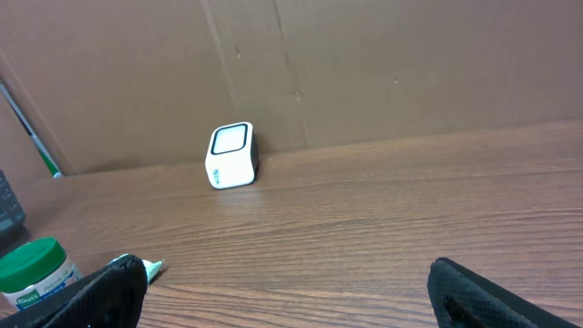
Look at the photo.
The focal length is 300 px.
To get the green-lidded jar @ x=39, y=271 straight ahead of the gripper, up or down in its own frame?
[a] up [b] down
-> b
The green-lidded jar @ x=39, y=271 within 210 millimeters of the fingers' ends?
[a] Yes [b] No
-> b
